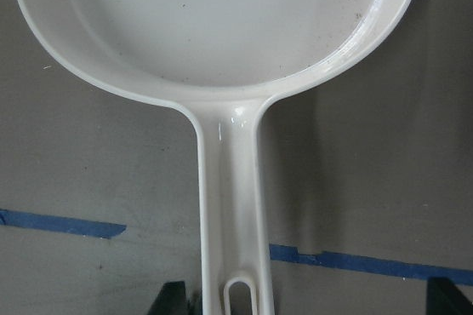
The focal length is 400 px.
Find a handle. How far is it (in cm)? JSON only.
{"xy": [233, 222], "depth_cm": 18.0}
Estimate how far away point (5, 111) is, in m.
0.254
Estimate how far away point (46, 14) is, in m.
0.211
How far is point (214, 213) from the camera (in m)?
0.180
